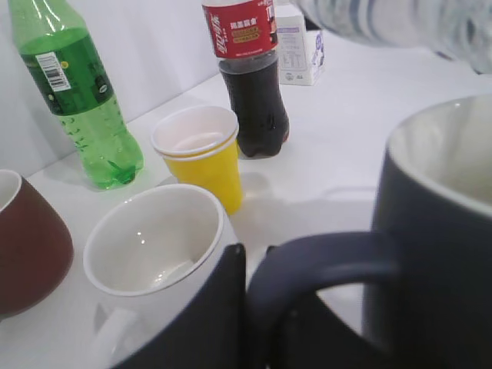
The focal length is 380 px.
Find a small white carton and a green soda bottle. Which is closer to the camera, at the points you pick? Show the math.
Small white carton: at (298, 53), depth ≈ 50.8 cm
Green soda bottle: at (78, 92), depth ≈ 34.3 cm
Comparison: 34.3 < 50.8
Closer: green soda bottle
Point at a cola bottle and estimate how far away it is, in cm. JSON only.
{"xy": [250, 78], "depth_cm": 35.9}
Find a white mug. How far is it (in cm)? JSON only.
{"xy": [150, 242], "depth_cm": 25.9}
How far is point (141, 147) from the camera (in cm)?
47.1
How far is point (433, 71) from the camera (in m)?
0.486
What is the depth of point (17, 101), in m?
0.428
